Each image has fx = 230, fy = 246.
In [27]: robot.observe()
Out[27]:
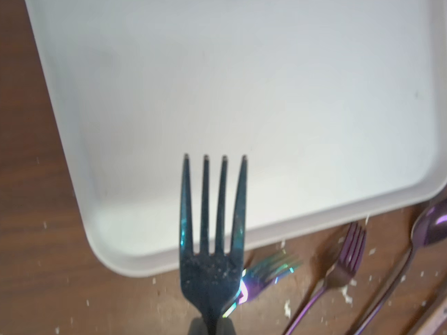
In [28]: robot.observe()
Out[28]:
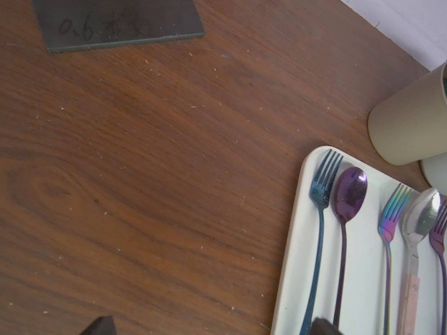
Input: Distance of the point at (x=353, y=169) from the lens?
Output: 271 millimeters
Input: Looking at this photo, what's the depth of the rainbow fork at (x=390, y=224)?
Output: 284 millimeters
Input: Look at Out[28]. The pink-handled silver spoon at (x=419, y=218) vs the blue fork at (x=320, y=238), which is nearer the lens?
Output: the blue fork
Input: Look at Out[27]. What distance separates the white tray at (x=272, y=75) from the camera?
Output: 202 millimeters
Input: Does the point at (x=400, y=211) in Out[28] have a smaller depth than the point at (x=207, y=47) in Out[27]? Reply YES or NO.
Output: NO
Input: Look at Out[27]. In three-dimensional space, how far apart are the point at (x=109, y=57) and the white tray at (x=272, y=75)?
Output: 128 millimeters
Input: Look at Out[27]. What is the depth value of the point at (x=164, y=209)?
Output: 178 millimeters
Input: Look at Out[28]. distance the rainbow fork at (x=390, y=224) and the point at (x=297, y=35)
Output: 266 millimeters
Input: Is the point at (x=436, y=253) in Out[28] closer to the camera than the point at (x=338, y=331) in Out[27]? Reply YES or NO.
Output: NO
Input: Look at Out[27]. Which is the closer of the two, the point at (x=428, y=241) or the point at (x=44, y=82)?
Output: the point at (x=44, y=82)
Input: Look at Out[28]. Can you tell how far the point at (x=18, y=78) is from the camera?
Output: 188 millimeters
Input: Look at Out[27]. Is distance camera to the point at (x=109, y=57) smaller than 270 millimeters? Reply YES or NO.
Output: YES
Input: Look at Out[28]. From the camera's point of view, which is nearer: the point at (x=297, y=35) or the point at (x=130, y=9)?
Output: the point at (x=130, y=9)
